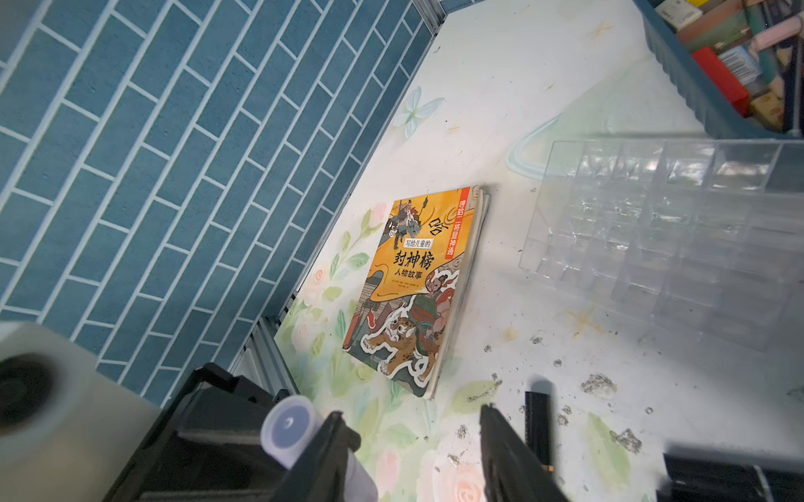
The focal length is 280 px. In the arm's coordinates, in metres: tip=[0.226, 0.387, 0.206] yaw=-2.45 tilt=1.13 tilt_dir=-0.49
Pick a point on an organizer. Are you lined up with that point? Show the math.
Organizer: at (663, 232)
Where the gripper would land if lowered straight down: (559, 431)
Error right in the picture ≈ 0.112 m
Error up in the picture ≈ 0.131 m
Picture right, in the arm's axes = (cos(yaw), sin(yaw)) = (cos(-2.45), sin(-2.45)) = (-0.770, -0.638)
Picture up, in the arm's axes = (-sin(yaw), cos(yaw)) = (0.638, -0.770)
Move = error right × picture right + error up × picture up = 0.112 × (-0.770, -0.638) + 0.131 × (0.638, -0.770) = (-0.003, -0.172) m
Target = tip + move = (0.226, 0.387) + (-0.003, -0.172) = (0.223, 0.215) m
Length of the move = √((-0.003)² + (-0.172)²) = 0.172 m
Lined up (within 0.02 m)? 0.172 ≥ 0.02, so no
